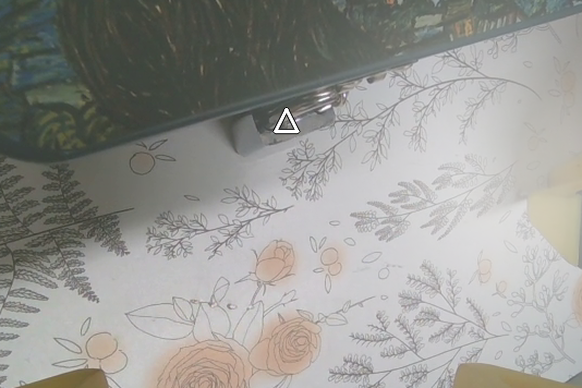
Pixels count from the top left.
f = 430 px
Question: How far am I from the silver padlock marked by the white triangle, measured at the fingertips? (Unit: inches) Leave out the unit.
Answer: 3.3

